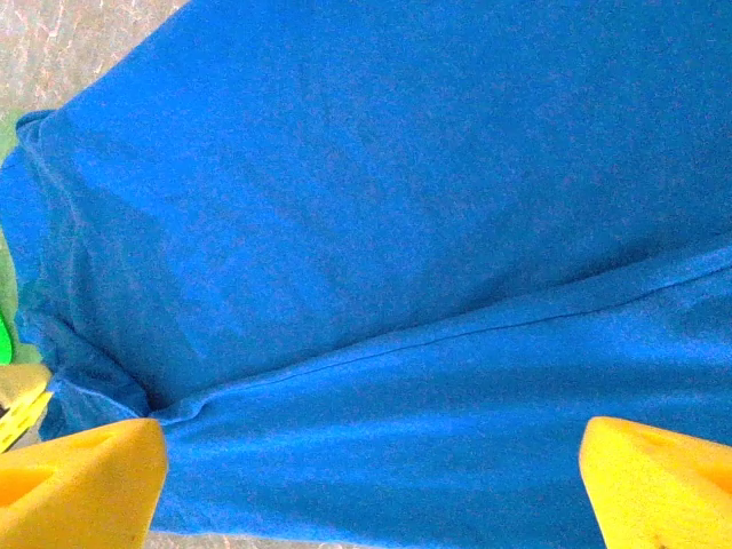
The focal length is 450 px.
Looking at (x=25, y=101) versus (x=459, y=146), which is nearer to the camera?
(x=459, y=146)

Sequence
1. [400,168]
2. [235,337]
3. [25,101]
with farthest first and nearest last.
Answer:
[25,101] → [235,337] → [400,168]

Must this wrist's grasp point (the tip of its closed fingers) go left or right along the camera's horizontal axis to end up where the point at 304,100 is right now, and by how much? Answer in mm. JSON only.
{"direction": "left", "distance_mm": 34}

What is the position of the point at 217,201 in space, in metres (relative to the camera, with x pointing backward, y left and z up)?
(-0.275, 0.094, 0.042)

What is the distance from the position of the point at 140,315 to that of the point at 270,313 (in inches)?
5.37

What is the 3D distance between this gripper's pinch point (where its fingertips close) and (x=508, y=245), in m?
0.119

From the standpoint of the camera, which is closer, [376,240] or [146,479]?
[146,479]

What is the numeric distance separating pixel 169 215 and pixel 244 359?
111 millimetres

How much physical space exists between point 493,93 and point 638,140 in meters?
0.057

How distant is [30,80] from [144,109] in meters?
0.181

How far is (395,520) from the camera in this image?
24.0 cm

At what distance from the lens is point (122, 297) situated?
1.140ft

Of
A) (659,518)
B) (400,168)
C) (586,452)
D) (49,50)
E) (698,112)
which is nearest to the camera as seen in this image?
(659,518)

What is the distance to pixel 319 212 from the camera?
0.776 feet

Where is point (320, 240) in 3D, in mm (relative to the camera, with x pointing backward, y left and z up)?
(-239, 27, 16)

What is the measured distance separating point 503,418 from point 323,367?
0.324ft

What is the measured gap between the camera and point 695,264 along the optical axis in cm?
15.1

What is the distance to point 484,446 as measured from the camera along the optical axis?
205 mm

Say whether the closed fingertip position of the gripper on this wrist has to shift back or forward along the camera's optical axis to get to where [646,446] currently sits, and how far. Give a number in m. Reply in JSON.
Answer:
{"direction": "back", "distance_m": 0.018}

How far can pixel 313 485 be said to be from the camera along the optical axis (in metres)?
0.268

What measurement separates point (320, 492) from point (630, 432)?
0.226 metres

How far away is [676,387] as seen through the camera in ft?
0.531

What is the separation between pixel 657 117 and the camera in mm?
153

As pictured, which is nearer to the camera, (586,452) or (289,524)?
(586,452)

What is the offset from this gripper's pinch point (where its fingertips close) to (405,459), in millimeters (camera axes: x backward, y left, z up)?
(-136, -18, -62)

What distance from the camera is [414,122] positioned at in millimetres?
201

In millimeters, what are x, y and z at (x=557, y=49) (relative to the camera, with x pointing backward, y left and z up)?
(-165, -70, 83)
